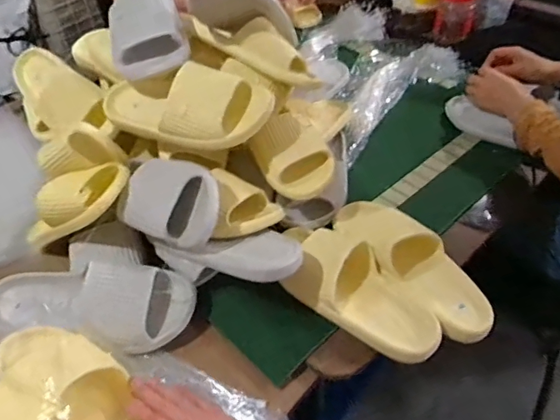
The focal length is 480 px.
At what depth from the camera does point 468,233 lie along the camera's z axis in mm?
773

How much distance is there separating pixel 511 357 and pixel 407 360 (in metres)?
0.721

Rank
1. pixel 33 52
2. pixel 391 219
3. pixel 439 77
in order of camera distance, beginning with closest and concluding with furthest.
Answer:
1. pixel 391 219
2. pixel 33 52
3. pixel 439 77

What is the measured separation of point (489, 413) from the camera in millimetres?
1198

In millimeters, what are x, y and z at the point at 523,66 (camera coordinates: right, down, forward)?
(506, -298, 982)

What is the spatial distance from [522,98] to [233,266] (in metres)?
0.615

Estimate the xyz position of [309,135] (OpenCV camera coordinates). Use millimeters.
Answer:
(44, -110, 711)

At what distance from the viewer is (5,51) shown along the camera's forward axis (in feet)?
4.313

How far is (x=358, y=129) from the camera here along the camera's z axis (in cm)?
93.4

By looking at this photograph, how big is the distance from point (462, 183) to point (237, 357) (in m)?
0.635

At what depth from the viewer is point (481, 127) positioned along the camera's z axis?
945 millimetres

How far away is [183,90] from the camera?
0.652 m

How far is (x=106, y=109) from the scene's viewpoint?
746 mm

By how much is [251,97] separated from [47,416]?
44.5 cm

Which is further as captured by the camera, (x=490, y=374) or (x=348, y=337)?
(x=490, y=374)

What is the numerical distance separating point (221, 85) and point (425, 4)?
0.870m

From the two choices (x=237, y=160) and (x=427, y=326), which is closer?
(x=427, y=326)

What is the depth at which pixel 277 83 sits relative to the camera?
766 mm

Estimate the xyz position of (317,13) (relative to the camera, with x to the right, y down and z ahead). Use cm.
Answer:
(10.9, -57.1, 140.4)

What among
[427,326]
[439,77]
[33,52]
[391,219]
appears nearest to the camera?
[427,326]

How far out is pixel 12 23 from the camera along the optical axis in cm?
126.9

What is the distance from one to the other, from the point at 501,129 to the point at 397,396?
73.2 centimetres

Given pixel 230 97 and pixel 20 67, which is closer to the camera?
pixel 230 97
